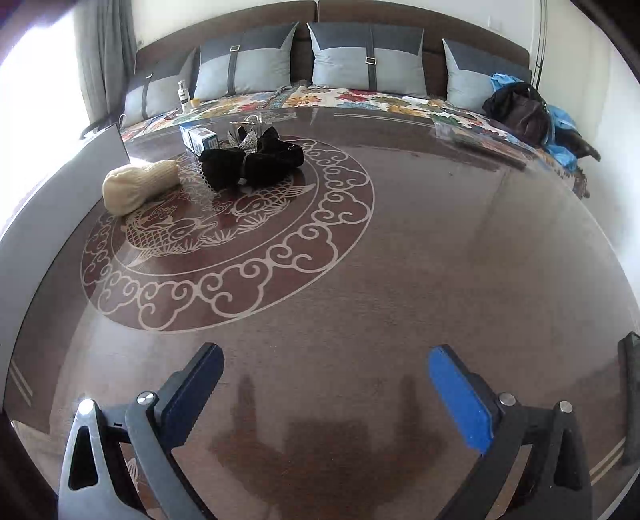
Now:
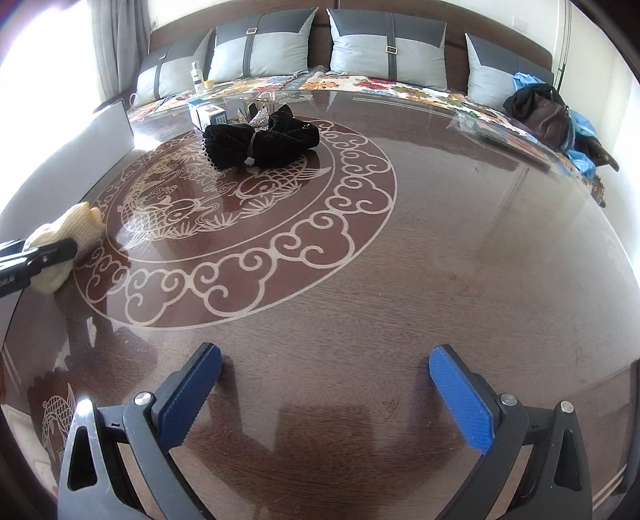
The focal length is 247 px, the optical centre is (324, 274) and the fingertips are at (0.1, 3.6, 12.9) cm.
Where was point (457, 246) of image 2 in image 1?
[437, 248]
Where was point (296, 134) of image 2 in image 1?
[283, 155]
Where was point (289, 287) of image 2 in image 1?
[284, 290]
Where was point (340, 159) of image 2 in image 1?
[323, 175]
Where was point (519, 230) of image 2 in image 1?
[501, 230]
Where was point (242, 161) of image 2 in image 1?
[236, 181]
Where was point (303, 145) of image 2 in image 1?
[290, 165]
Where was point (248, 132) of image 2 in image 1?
[240, 156]
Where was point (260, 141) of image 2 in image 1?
[251, 163]
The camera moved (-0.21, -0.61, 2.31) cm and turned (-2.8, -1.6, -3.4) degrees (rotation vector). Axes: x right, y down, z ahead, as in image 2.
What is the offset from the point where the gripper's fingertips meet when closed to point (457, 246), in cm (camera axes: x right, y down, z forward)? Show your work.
Same point in image 1: (437, 248)
Lens distortion: too large to triangulate
Estimated depth ~ 15.5 cm
Right of the camera ~ 9.4 cm
Down from the camera ~ -1.9 cm
From the fingertips = (right, down, depth) - fingertips = (9.4, -1.9, 15.5) - (0.1, 3.6, 12.9) = (9.3, -5.5, 2.6) cm
If I closed now, would that point be between the fingertips? no
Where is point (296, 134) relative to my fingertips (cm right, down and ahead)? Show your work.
Same point in image 1: (283, 155)
Lens distortion: too large to triangulate
Estimated depth ~ 19.8 cm
Right of the camera ~ -2.5 cm
Down from the camera ~ -12.7 cm
From the fingertips = (right, down, depth) - fingertips = (-2.5, -12.7, 19.8) - (0.1, 3.6, 12.9) = (-2.6, -16.3, 6.9) cm
If I closed now, would that point be between the fingertips? no
